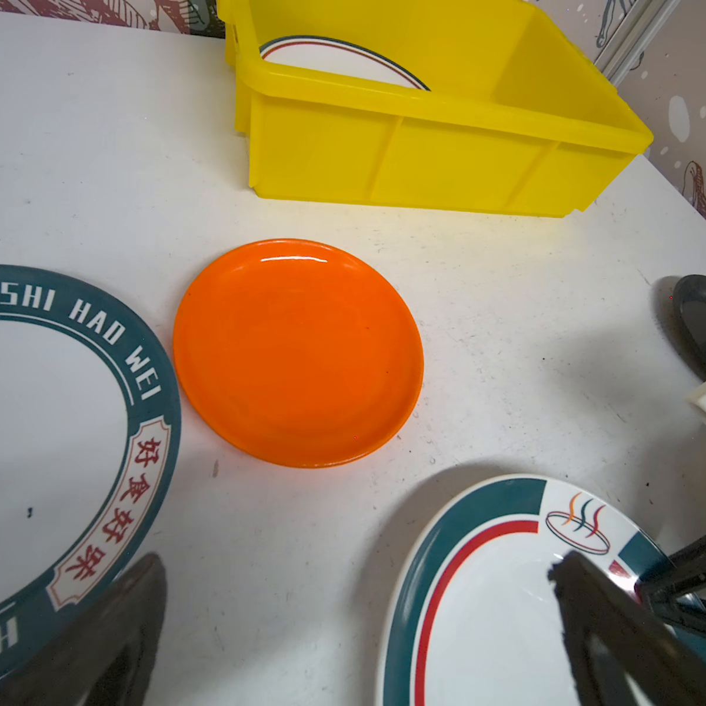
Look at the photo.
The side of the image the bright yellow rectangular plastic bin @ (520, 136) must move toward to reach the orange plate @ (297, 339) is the left.
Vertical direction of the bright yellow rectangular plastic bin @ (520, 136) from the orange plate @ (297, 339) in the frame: up
